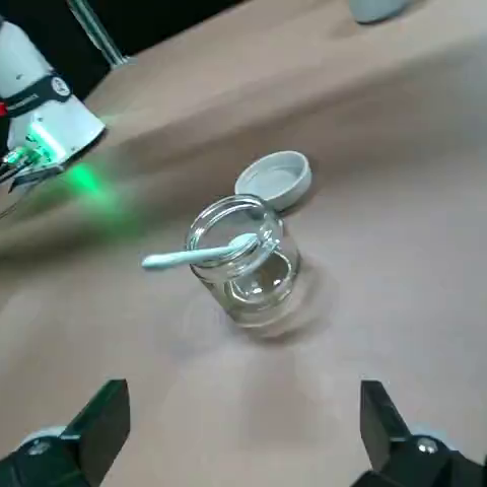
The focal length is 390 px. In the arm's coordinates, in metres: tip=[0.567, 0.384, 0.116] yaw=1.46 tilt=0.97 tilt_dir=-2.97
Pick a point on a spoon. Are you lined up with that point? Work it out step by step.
Spoon: pixel (156, 261)
Going straight down, the gripper lands at: (327, 463)
Offset right in the picture ≈ -0.075 m
Offset up in the picture ≈ 0.104 m
Picture right, in the arm's axes = (cos(yaw), sin(yaw)) = (cos(1.46), sin(1.46)) = (0.111, 0.994)
Picture up, in the arm's axes = (-sin(yaw), cos(yaw)) = (-0.994, 0.111)
Move = offset right · picture right + offset up · picture up = -0.075 · (0.111, 0.994) + 0.104 · (-0.994, 0.111) = (-0.112, -0.063) m
Goal = tip + move = (0.567, 0.384) + (-0.112, -0.063) = (0.455, 0.321) m
Distance to move = √((-0.112)² + (-0.063)²) = 0.129 m
Lined up (within 0.02 m)? 0.129 ≥ 0.02, so no
